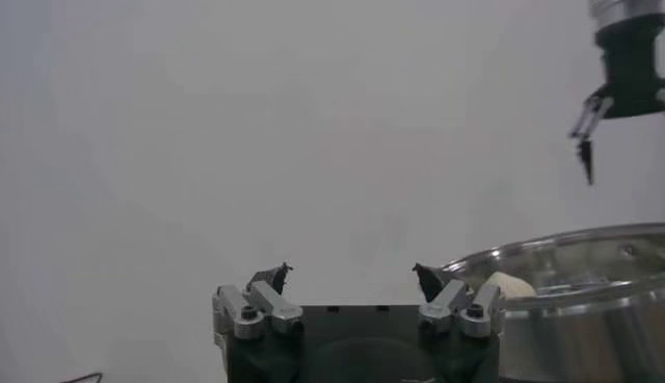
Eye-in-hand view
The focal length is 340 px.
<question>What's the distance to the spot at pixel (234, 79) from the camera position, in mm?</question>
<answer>658 mm.</answer>
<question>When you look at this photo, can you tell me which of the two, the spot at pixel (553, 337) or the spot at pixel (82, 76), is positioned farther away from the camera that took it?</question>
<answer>The spot at pixel (82, 76).</answer>
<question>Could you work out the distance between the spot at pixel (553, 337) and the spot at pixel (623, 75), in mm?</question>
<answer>316 mm.</answer>
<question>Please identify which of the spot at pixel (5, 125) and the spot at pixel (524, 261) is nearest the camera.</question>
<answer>The spot at pixel (524, 261).</answer>
